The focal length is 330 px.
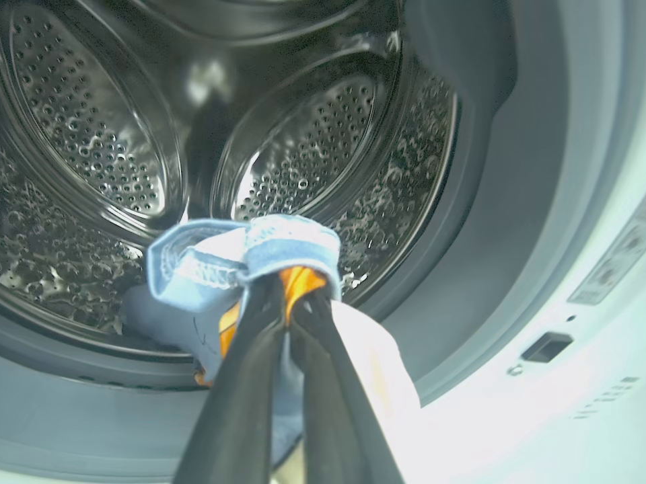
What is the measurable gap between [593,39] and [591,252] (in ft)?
0.295

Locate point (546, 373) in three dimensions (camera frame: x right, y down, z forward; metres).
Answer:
(0.130, 0.077, 0.201)

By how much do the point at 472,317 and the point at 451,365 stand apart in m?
0.032

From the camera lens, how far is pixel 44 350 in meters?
0.221

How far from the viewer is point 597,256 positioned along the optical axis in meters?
0.147

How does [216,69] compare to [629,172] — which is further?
[216,69]

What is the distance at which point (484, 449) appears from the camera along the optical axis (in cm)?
23.0

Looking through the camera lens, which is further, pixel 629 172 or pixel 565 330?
pixel 565 330

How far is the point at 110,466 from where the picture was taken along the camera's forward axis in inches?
8.29

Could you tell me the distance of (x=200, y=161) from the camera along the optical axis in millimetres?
406

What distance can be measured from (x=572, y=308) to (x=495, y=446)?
0.119 metres

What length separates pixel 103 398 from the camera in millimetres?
234

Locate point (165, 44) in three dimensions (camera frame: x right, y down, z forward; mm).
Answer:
(-164, -207, 324)

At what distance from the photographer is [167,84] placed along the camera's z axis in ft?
1.150

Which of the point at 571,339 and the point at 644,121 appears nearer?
the point at 644,121

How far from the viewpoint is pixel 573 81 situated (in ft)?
0.318

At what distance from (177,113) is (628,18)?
391 mm
